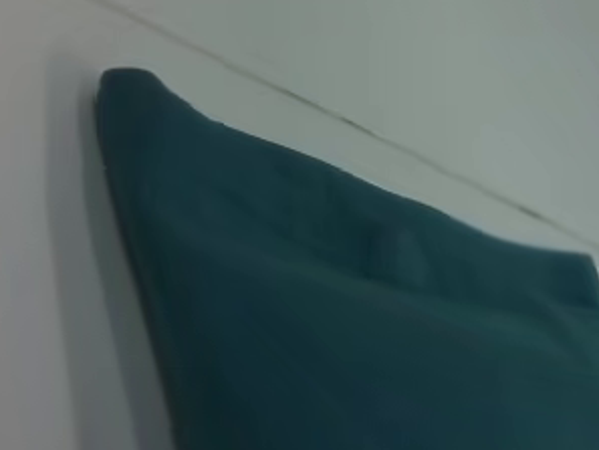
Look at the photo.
For this image, is the camera closer to the point at (216, 200) or not, when compared with the point at (527, 53)? Yes or no? Answer: Yes.
Checking: how far is the point at (130, 196) from my camera right now? No need to be exact. Answer: I'd estimate 322 millimeters.
What's the z-distance of the point at (321, 132) from the camera? No need to be exact. Answer: Somewhere near 423 millimeters.
For this image, determine the depth of the point at (404, 243). No need to be exact. Answer: Somewhere near 417 millimeters.
What's the distance from my viewpoint to the point at (497, 33)? No need to be exact. Answer: Looks like 587 millimeters.
Estimate the distance from the camera to the point at (257, 218). No need to be exact. Answer: About 360 millimeters from the camera.
